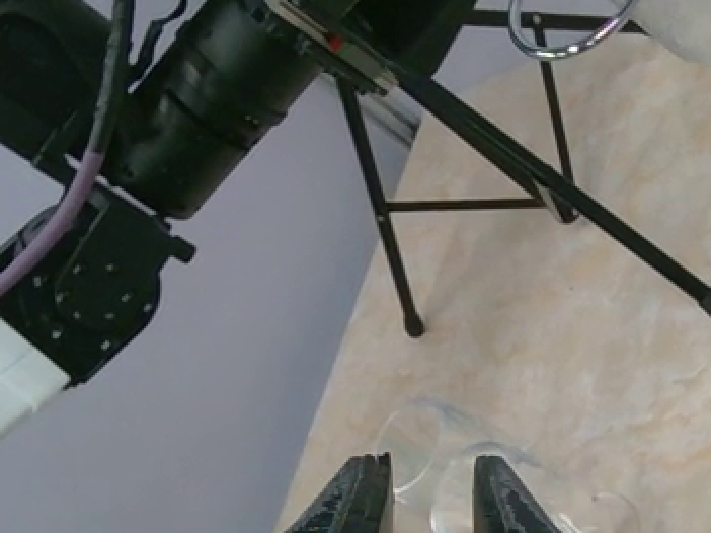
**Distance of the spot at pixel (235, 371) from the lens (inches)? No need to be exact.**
Approximately 38 inches

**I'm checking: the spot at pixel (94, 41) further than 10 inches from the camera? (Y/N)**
Y

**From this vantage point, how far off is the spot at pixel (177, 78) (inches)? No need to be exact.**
Approximately 15 inches

